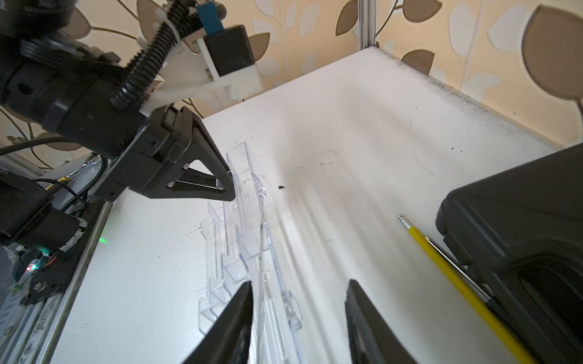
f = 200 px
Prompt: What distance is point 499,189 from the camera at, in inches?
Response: 7.2 in

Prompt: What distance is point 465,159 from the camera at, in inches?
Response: 11.0 in

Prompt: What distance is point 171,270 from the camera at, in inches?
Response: 11.6 in

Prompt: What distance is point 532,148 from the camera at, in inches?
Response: 10.5 in

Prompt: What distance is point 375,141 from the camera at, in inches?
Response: 13.5 in

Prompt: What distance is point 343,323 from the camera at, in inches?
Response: 8.2 in

